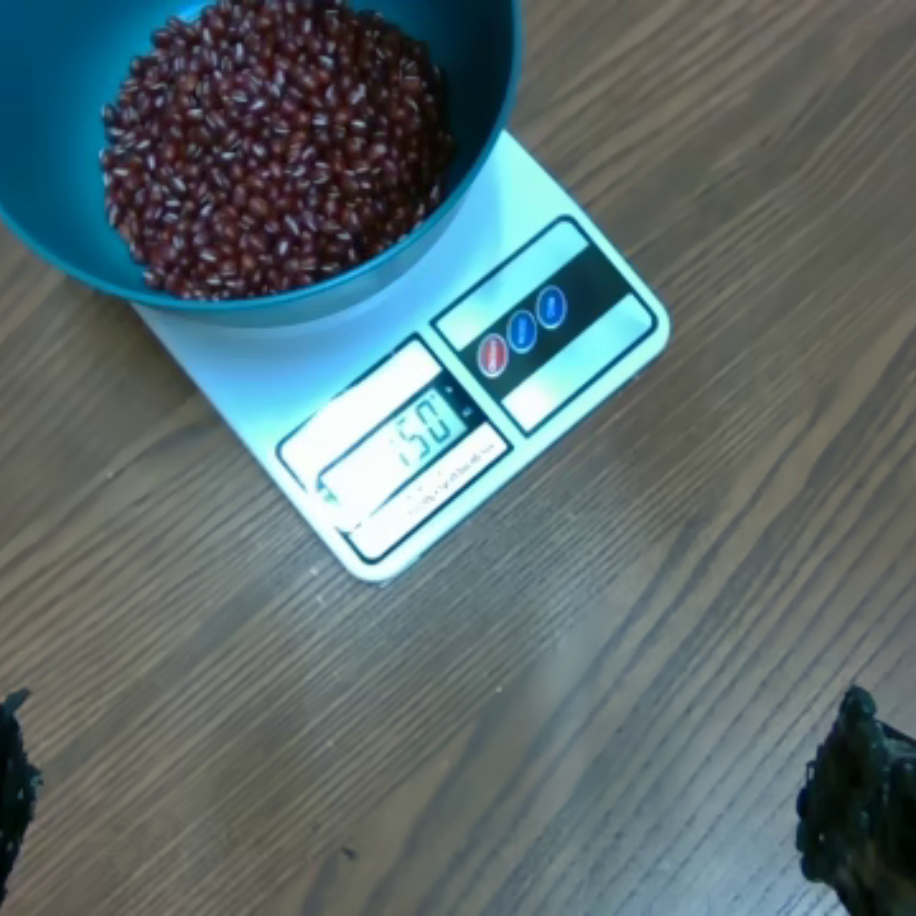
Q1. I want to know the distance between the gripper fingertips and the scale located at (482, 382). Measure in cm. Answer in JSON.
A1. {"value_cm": 21.7}

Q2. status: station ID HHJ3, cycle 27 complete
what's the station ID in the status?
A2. The station ID is HHJ3.

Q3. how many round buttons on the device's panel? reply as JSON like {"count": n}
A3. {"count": 3}

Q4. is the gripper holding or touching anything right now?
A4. No, the gripper looks open with nothing between its fingers.

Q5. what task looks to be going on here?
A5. Someone seems to be weighing out a portion of small dark red beans.

